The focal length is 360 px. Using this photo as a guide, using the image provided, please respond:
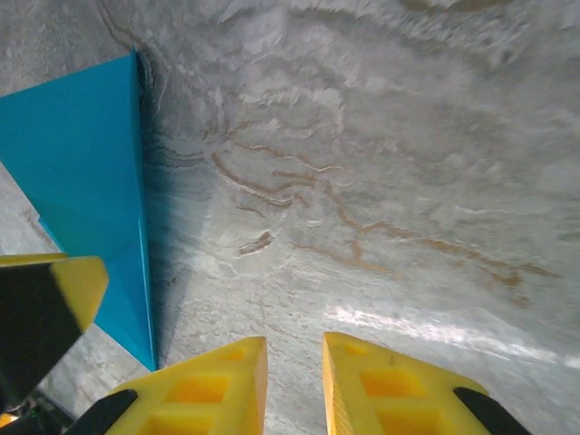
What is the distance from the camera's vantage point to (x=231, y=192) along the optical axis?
17.3 centimetres

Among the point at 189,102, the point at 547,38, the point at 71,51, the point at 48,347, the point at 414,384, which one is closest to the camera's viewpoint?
the point at 414,384

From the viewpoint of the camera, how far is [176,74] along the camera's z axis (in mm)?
184

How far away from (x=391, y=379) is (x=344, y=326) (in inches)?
2.97

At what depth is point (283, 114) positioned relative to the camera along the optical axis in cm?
14.7

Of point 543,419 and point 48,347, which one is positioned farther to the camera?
point 48,347

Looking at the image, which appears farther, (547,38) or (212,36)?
(212,36)

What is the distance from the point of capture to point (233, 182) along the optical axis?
0.563 feet

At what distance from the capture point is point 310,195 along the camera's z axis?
0.145 meters

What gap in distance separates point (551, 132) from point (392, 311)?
0.076m

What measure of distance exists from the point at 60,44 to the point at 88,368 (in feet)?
0.918

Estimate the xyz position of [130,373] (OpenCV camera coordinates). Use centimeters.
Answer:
(-12.6, 12.4, 27.9)

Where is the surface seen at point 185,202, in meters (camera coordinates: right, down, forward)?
(-0.058, -0.008, 0.197)

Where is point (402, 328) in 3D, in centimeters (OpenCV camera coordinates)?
(4.1, 4.1, 13.0)

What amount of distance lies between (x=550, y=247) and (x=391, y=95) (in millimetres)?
66

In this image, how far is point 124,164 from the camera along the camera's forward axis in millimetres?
207

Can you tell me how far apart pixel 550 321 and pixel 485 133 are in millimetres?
58

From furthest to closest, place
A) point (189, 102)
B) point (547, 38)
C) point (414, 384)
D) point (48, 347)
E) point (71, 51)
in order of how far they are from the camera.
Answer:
point (71, 51), point (189, 102), point (48, 347), point (547, 38), point (414, 384)

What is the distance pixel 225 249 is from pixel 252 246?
0.020 metres

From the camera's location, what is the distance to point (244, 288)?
0.588ft

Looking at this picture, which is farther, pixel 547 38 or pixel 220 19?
pixel 220 19

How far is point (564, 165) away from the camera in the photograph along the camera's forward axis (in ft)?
0.307

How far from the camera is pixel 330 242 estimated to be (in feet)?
0.469
